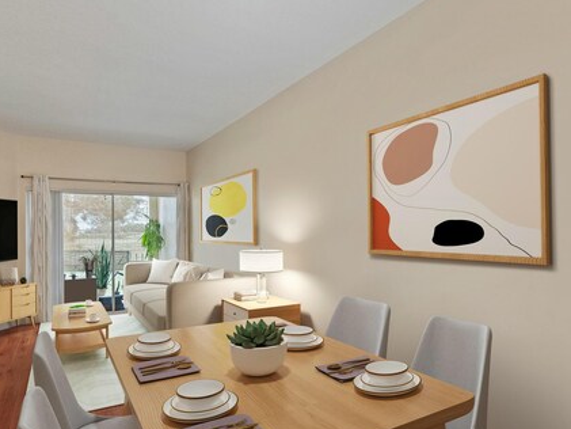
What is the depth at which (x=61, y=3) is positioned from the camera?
2.16 metres

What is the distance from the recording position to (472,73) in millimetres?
2200

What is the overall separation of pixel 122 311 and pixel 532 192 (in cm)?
575

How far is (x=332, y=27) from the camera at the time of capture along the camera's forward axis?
2.68 metres

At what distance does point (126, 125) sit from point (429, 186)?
149 inches

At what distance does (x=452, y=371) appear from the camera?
1691 millimetres

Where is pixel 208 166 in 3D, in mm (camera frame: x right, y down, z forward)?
(-1149, -690, 5394)

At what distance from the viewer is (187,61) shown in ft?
9.96

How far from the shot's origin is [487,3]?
2.15 m

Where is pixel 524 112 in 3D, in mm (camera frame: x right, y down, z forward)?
(1097, -473, 1973)

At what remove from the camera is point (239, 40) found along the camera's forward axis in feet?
9.04

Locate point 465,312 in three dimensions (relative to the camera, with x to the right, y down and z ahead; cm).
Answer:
(96, 54, 218)

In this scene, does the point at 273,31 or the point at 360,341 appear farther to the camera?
the point at 273,31

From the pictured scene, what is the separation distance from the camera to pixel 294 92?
3590 millimetres

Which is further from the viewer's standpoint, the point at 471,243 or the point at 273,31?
the point at 273,31

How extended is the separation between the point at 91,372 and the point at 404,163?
3121 mm

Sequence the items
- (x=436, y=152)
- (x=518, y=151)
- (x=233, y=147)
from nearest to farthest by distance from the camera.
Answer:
(x=518, y=151) < (x=436, y=152) < (x=233, y=147)

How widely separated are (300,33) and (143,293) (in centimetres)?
357

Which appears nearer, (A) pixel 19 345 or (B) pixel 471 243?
(B) pixel 471 243

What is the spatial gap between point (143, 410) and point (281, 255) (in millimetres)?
2319

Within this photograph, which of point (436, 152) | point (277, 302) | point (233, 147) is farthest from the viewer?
point (233, 147)

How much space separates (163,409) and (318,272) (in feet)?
7.39

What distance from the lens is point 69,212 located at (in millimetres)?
5735
